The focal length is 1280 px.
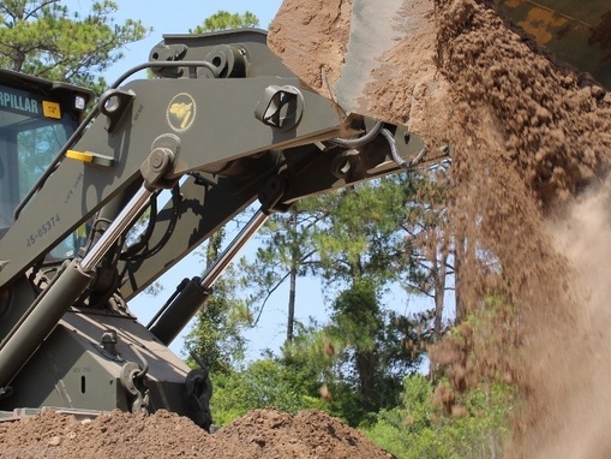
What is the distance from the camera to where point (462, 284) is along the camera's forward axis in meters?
5.82

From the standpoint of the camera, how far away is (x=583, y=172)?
597 cm

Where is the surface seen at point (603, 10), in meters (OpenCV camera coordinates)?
(1.55, -1.14, 6.72)

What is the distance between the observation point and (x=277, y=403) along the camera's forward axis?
2112 centimetres

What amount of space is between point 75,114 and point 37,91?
1.07 feet

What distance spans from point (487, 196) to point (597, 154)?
68cm

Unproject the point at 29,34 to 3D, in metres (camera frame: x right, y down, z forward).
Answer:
(-5.53, -3.90, 25.28)

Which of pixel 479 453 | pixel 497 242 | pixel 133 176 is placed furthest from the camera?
pixel 479 453

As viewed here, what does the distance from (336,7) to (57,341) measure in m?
2.57

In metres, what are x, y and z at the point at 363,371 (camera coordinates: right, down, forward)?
(1.00, 2.48, 22.70)

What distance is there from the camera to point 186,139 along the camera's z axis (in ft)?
22.3

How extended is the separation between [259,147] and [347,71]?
77cm

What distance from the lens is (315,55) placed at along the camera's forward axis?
612 cm

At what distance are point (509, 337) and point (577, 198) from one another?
73 cm

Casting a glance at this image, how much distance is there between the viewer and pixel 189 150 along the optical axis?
677 centimetres

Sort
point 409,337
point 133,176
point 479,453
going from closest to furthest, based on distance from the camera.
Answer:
point 133,176 → point 479,453 → point 409,337

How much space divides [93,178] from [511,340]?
259 cm

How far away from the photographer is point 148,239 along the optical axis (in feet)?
26.8

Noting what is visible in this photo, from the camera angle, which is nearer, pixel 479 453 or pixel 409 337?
pixel 479 453

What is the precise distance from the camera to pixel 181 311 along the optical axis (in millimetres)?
8420

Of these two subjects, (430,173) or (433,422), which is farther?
(433,422)

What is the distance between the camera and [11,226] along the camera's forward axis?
7358 millimetres

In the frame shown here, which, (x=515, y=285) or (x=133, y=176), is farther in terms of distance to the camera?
(x=133, y=176)
